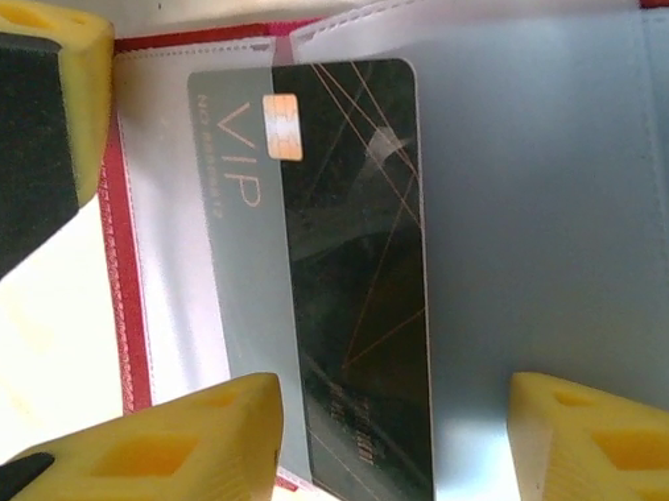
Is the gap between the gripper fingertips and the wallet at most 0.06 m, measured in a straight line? no
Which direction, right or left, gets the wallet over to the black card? right
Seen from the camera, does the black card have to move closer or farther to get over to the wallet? farther
